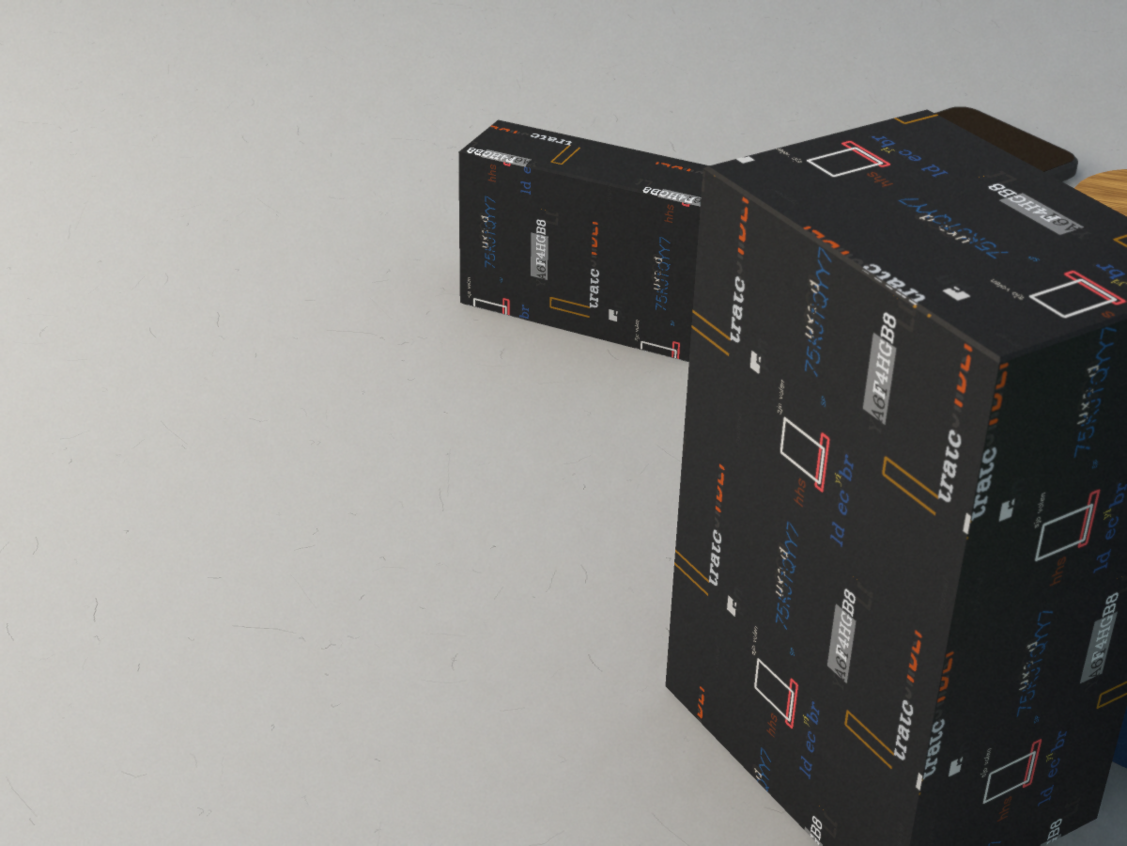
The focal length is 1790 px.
Tell me how far into the scene point [1119, 587] sits, measured from the camera.
Answer:
0.403 meters
Depth-wise, point [831, 616] or point [650, 273]: which comes first?
Answer:
point [831, 616]
How far from the camera would you say point [912, 519] is?
Answer:
0.374 meters
